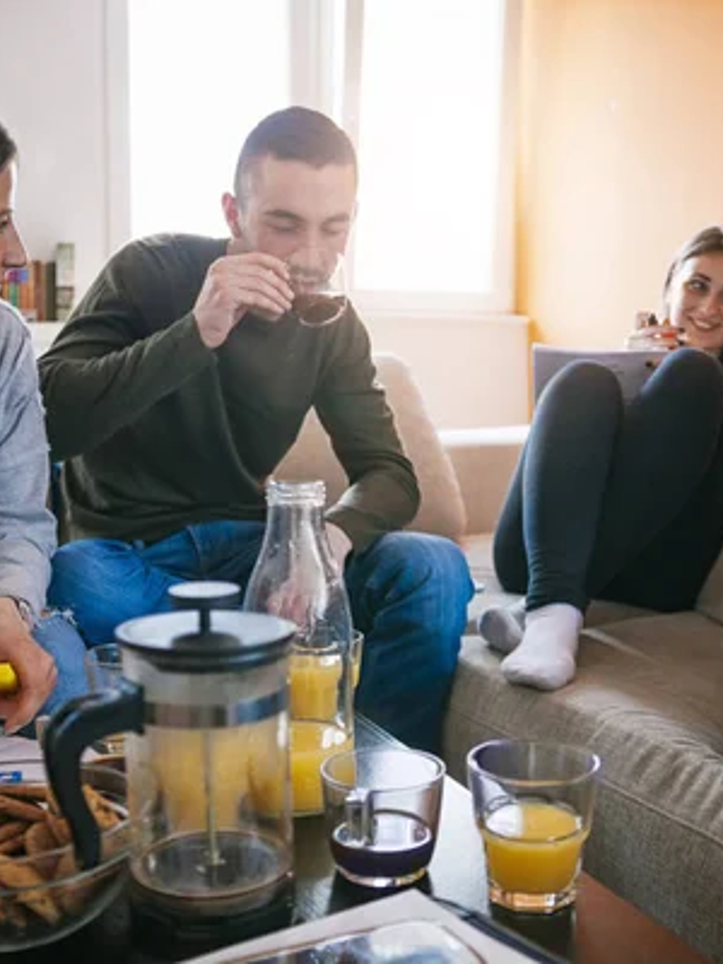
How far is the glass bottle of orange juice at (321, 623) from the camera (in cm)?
101.0
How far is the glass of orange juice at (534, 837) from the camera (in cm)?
79.3
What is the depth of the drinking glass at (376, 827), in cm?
78.3
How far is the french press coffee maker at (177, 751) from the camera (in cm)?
69.7
